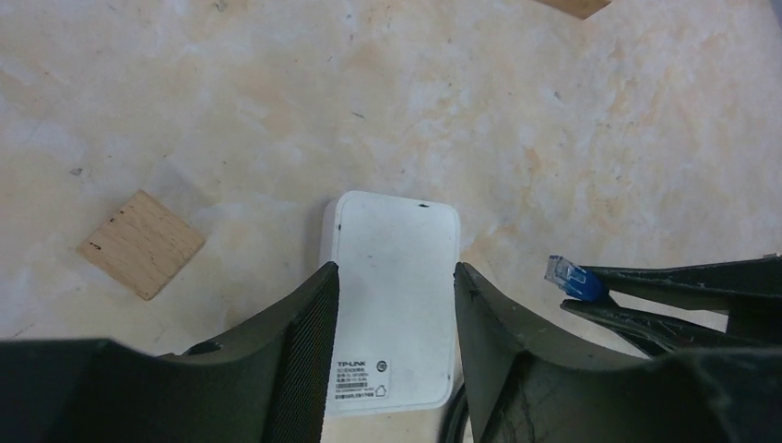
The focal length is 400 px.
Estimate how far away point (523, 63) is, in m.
0.275
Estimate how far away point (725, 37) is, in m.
0.398
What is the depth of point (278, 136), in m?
0.198
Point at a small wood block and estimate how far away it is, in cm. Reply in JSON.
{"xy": [145, 244], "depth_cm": 14.4}
